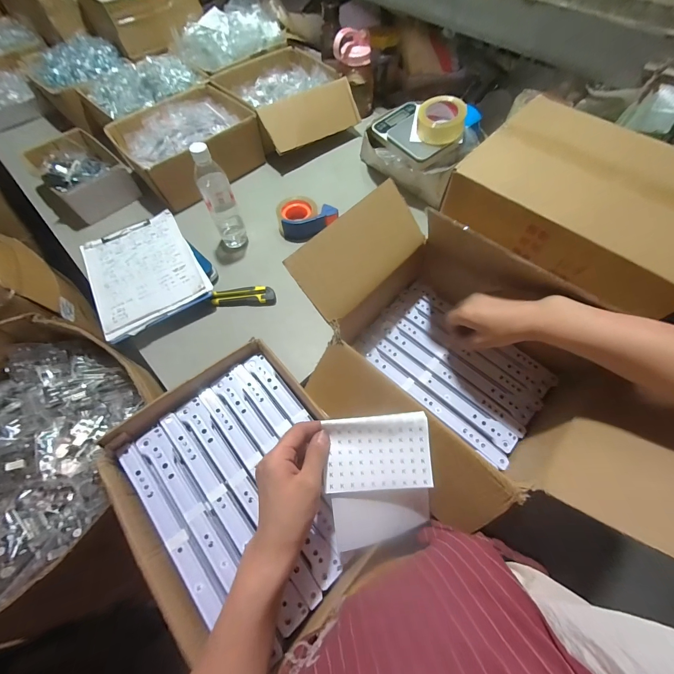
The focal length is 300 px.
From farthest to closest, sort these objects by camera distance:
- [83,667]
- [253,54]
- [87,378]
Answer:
[253,54], [83,667], [87,378]

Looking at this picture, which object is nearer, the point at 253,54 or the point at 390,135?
the point at 390,135

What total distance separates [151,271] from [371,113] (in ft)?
2.917

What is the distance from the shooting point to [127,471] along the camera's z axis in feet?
1.237

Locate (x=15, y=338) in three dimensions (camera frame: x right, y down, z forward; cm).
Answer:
(-66.7, 0.4, 61.9)

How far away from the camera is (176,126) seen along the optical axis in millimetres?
810

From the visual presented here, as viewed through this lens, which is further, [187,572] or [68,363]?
[68,363]

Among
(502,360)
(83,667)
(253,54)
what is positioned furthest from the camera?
(253,54)

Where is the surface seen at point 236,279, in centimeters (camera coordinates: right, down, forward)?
(-23.4, -13.5, 69.7)

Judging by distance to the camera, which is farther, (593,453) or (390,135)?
(390,135)

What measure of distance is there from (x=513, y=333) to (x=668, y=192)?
0.273m

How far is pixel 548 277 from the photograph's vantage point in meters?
0.350

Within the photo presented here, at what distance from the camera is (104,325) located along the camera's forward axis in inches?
23.63

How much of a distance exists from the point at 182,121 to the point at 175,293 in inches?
21.40

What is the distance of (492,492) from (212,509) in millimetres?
348

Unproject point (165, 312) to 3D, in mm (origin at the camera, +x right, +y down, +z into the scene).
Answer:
(-353, -49, 611)

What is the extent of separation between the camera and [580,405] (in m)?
0.474

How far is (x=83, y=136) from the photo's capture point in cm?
86.0

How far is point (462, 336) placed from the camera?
46.3cm

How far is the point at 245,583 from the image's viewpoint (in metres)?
0.274

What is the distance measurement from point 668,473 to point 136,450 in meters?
0.604

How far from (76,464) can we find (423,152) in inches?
38.03

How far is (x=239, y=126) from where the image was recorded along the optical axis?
2.606 ft
